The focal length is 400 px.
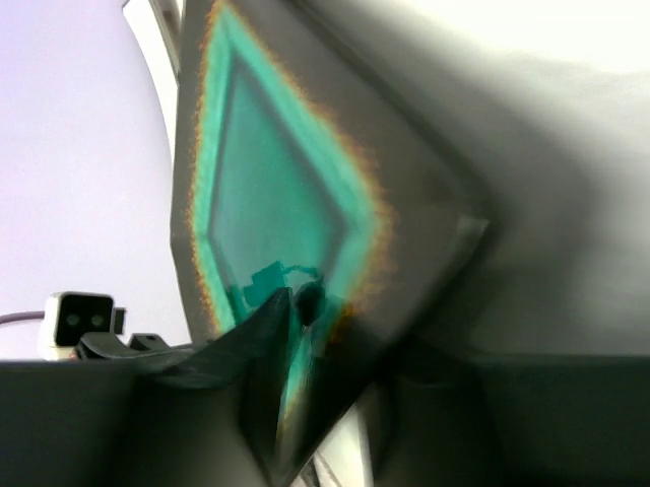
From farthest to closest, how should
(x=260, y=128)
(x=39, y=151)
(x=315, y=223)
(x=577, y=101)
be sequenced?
(x=39, y=151) > (x=260, y=128) > (x=315, y=223) > (x=577, y=101)

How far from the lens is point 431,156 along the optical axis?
0.092 m

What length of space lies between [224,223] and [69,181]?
1.648 ft

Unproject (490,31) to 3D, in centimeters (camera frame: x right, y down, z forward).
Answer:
(3.2, -4.0, 7.4)

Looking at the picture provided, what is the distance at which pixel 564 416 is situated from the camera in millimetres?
31

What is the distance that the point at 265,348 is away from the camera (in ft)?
0.288

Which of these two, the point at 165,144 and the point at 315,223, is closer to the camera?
the point at 315,223

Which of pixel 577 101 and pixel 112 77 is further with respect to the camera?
pixel 112 77

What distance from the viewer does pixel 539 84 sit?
68mm

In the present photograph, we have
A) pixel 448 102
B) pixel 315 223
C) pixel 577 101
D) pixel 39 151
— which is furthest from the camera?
pixel 39 151

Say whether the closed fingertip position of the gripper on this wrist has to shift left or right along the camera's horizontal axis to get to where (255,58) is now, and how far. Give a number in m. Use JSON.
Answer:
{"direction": "left", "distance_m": 0.027}

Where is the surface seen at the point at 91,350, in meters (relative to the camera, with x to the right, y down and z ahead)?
(-0.156, 0.074, 0.269)

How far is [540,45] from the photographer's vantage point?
6.6 cm

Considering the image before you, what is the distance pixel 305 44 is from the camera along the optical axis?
13.0 cm

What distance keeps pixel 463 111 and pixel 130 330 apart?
66.8cm

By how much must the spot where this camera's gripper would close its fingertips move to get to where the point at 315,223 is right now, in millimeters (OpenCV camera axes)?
(-2, -27, -11)

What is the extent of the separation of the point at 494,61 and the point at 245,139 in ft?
0.419

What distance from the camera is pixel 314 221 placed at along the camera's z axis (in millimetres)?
137

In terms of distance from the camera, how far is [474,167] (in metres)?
0.085

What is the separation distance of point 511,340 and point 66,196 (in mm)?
665

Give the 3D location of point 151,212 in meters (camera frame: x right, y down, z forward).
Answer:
(-0.272, -0.047, 0.641)

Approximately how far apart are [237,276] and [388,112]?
0.441 feet

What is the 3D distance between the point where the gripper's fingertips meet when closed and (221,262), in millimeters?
97

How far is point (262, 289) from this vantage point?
18.3 centimetres

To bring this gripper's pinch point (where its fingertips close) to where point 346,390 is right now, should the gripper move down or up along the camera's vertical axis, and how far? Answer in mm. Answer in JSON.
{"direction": "down", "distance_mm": 21}

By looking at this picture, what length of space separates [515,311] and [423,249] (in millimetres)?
24

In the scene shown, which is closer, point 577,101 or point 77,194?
point 577,101
